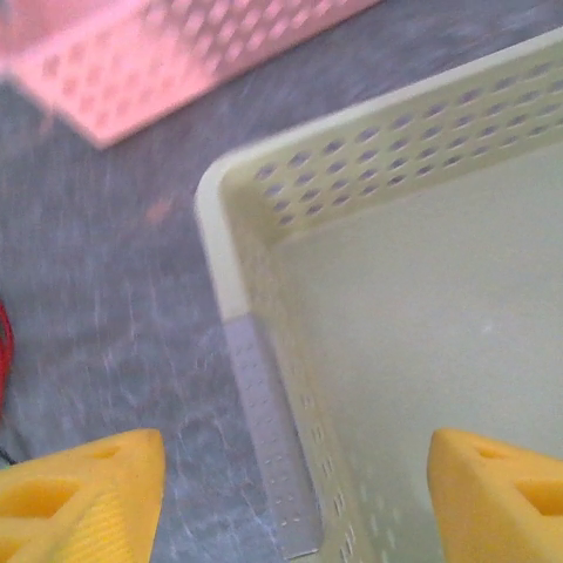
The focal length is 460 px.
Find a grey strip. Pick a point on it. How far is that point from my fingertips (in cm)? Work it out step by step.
Where the fingertips would meet: pixel (297, 450), depth ≈ 9.3 cm
Grey strip: pixel (286, 480), depth ≈ 14.5 cm
Forward = object depth - fingertip depth = 14.5 - 9.3 = 5.2 cm
Right of the fingertips ≈ -0.3 cm
Down from the fingertips ≈ 2.9 cm
Total distance = √(forward² + right² + down²) = √(5.2² + (-0.3)² + 2.9²) = 6.0 cm
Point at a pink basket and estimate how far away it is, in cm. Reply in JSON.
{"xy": [112, 65], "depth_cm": 23.9}
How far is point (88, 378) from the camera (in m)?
0.255
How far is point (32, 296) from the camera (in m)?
0.275
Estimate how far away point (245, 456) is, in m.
0.230
